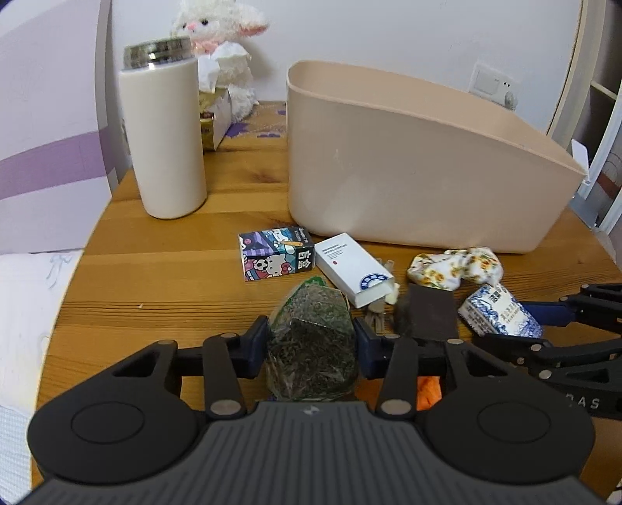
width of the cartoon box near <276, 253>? ~34 mm
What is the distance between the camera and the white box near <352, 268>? ~185 mm
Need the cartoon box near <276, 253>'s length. ~49 mm
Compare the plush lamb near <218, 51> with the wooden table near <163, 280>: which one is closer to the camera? The wooden table
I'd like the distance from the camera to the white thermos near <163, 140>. ~183 mm
